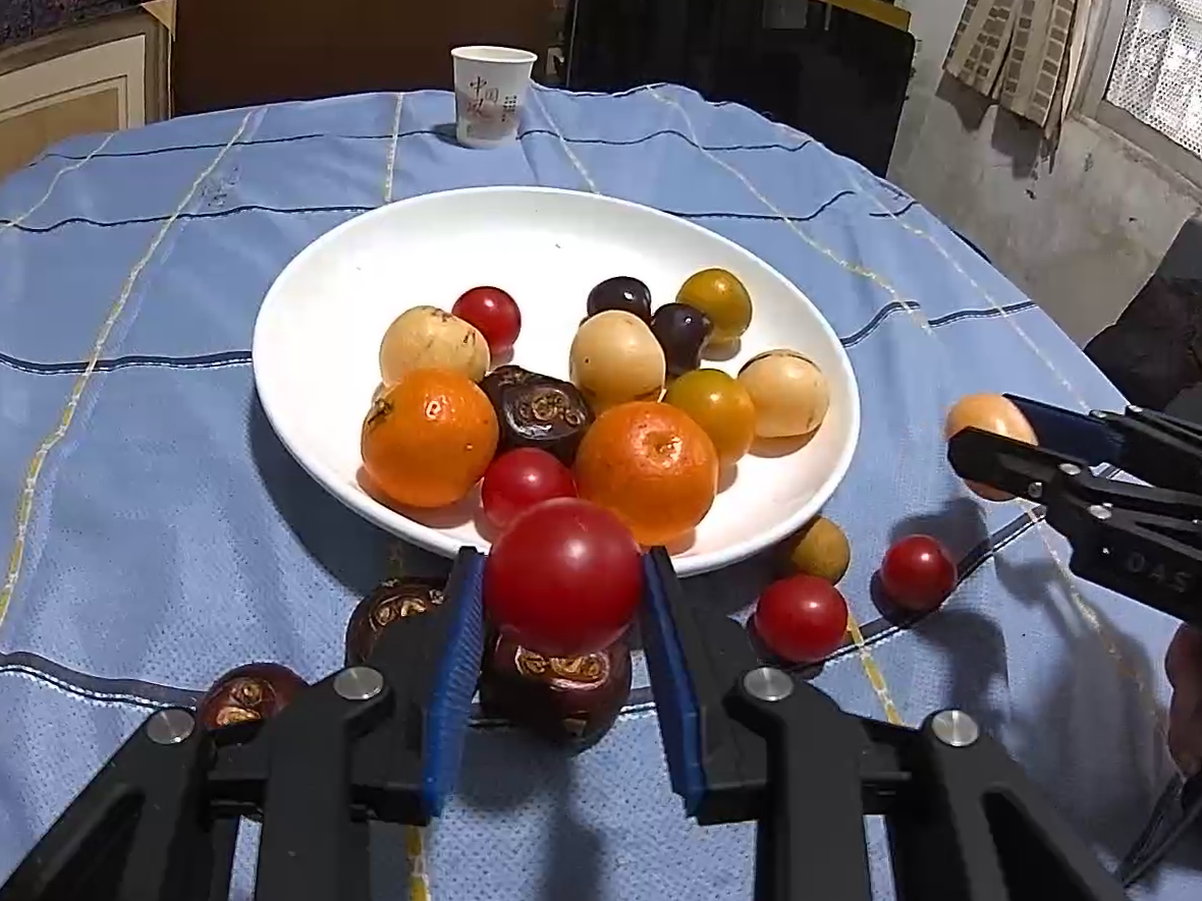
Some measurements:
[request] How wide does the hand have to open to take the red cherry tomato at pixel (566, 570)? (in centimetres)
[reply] 2.8
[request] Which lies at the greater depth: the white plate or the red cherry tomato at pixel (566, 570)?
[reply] white plate
